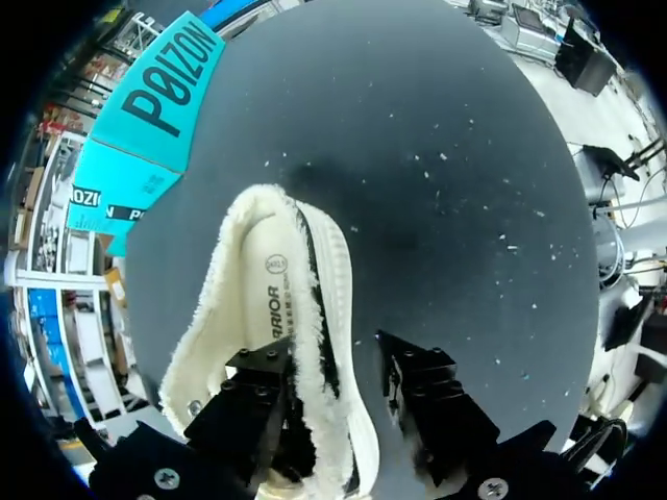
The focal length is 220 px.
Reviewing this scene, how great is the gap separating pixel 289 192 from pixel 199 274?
12.8 centimetres

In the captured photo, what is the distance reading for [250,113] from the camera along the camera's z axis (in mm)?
191

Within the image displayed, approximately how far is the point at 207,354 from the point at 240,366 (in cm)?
3.2

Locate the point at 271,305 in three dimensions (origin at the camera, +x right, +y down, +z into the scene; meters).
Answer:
(-0.041, 0.029, 0.123)

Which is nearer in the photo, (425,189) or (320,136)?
(425,189)

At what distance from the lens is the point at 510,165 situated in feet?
0.37

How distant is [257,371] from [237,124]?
0.798 feet

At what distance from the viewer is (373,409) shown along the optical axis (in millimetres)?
131

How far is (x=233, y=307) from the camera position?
0.383 feet

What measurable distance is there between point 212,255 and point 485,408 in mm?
268

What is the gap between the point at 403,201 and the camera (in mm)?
137

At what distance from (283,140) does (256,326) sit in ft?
0.50

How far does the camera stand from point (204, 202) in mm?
198

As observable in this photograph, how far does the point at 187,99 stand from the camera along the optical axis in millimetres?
205

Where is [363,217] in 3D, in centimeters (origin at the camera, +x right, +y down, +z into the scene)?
(1.5, -2.6, 14.4)

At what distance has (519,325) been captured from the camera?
0.11 metres

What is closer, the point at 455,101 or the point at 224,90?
the point at 455,101

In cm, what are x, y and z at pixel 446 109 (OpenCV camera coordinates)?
(8.3, -11.4, 12.9)

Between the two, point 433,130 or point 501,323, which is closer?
point 501,323

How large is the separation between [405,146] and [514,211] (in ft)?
0.29

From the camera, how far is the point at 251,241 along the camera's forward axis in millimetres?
125

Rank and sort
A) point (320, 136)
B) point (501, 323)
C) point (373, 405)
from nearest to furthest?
point (501, 323), point (373, 405), point (320, 136)

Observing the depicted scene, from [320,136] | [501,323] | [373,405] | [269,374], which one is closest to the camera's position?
[269,374]
